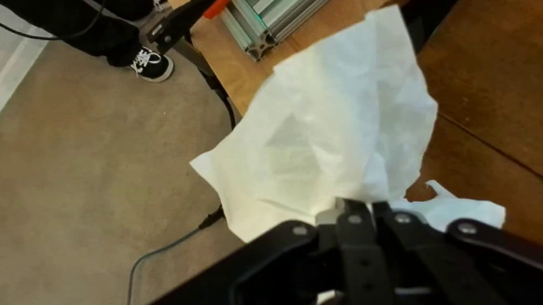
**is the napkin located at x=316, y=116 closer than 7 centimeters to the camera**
no

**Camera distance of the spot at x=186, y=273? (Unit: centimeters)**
134.9

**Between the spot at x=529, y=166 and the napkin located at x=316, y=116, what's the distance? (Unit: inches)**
9.8

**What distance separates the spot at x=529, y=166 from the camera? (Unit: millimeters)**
304

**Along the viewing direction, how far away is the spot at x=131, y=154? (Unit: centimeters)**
155.3

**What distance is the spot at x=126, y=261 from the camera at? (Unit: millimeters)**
1462

